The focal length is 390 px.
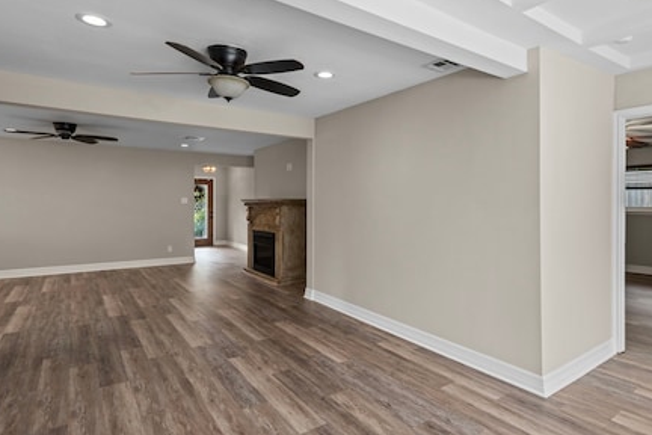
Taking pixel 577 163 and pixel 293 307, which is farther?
pixel 293 307

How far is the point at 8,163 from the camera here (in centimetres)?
678

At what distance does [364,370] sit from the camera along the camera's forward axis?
10.1ft

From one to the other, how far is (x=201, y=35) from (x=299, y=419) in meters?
2.51

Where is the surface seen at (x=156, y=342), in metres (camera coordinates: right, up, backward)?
(-1.57, -1.15, -3.73)

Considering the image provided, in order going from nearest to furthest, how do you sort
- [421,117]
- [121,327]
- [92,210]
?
1. [421,117]
2. [121,327]
3. [92,210]

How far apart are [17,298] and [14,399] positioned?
11.2ft

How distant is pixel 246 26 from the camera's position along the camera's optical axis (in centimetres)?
240

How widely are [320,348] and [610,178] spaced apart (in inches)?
114

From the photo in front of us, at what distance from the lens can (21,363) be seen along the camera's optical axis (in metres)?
3.29

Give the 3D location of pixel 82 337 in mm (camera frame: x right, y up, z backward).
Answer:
(-2336, -1144, -3886)

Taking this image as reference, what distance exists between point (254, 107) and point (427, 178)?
7.50 ft

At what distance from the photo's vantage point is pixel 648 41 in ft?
8.54

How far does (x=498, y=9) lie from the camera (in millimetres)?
2116

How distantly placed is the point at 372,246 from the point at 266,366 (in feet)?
5.47

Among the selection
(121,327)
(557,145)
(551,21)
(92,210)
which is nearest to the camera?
(551,21)

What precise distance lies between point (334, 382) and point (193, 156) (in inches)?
264

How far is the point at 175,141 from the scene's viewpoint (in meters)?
6.97

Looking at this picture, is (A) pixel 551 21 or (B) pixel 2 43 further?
(B) pixel 2 43

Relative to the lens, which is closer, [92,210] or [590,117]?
[590,117]

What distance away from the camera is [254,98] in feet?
13.7

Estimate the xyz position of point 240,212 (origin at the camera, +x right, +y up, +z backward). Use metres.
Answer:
(-2.46, 0.18, -11.43)

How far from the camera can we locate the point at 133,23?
2387 millimetres
